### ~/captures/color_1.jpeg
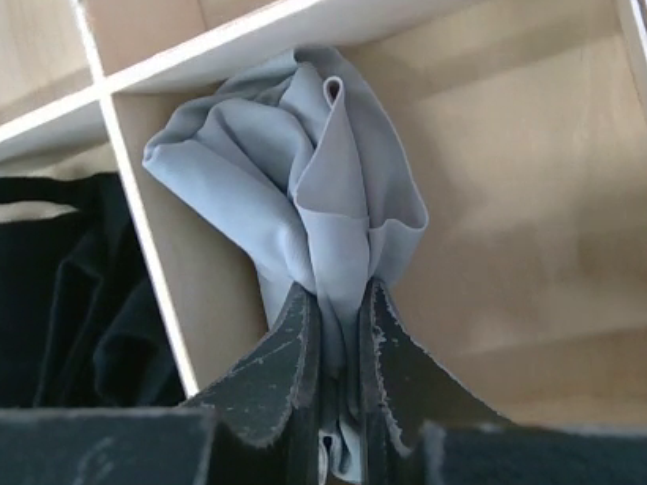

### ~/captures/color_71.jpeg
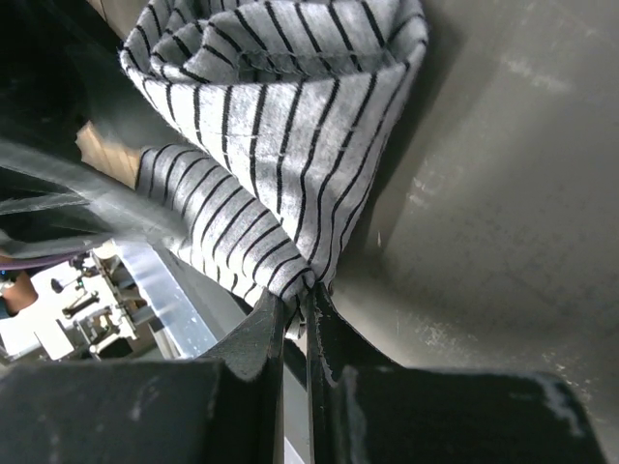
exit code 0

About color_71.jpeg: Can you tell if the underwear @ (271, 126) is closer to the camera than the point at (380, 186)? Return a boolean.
True
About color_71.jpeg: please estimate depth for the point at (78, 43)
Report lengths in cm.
14.0 centimetres.
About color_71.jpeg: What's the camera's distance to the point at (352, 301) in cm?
14.6 centimetres.
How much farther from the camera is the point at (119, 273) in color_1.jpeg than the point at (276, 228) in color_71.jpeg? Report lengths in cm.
4.0 centimetres.
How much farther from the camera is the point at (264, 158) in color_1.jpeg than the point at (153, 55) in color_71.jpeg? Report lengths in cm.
6.6 centimetres.
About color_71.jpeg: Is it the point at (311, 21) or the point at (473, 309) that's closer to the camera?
The point at (311, 21).
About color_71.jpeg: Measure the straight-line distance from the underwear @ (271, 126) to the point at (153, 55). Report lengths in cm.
2.9 centimetres.
